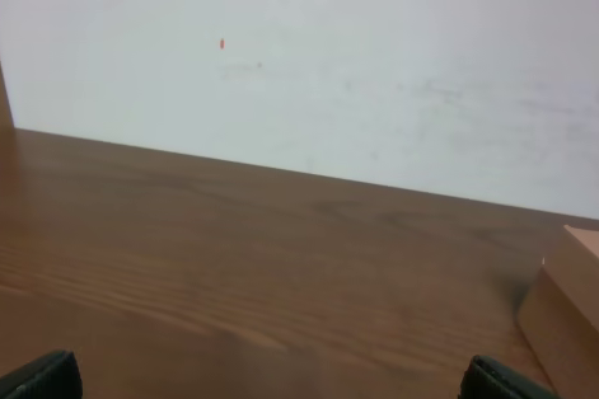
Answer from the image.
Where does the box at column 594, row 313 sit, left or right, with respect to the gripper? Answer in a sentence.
The side of the gripper that the box at column 594, row 313 is on is the right.
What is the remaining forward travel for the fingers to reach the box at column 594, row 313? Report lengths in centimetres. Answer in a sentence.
Depth-wise, along the approach, the box at column 594, row 313 lies in front of the fingers by 15.5 cm.
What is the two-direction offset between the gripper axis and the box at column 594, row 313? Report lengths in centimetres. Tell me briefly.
Move 22.3 cm right and 10.2 cm down.
